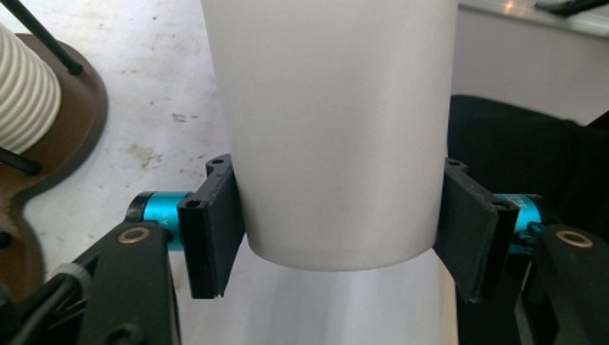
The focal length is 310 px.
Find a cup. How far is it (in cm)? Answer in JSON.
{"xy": [338, 130], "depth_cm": 5.9}
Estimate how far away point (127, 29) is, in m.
0.214
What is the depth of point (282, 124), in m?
0.061
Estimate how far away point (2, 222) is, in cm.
15.6
